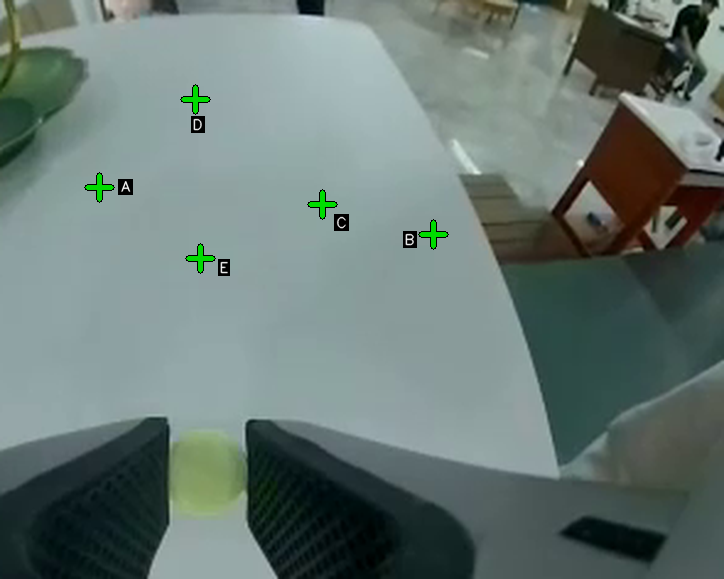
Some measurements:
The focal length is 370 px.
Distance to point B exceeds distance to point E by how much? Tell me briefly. The distance from the camera to point B exceeds that to point E by 6.0cm.
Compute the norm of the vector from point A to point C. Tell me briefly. A string stretched from point A to point C would measure 16.9cm.
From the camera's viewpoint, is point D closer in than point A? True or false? False
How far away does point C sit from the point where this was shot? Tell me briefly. The camera sees point C at a depth of 26.0cm.
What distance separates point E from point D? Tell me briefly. Point E and point D sit about 19.7cm from each other.
